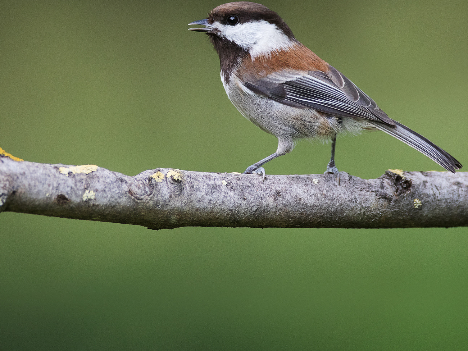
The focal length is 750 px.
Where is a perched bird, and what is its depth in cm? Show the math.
Position in the image: (294, 85)
Opposite edges: (195, 21), (454, 171)
Size in the image = sqrt((454 - 195)**2 + (171 - 21)**2) = 299 px
Physical size ~ 11.2 cm
Distance from the camera = focal length * physical size / size in the image = 750 * 11.2 / 299 = 28.1 cm
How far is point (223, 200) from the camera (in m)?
0.217
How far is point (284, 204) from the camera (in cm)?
22.5
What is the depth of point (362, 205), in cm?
23.6
